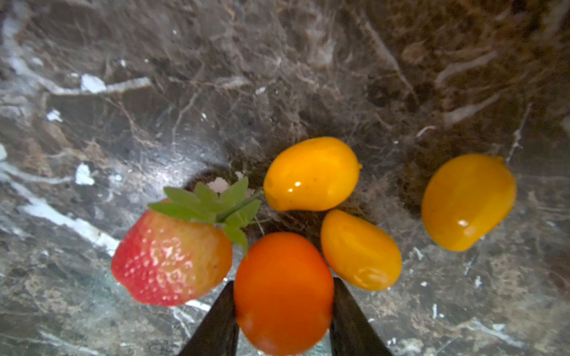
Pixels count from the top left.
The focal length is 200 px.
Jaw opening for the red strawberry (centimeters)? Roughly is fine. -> 4
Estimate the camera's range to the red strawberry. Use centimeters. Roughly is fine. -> 7
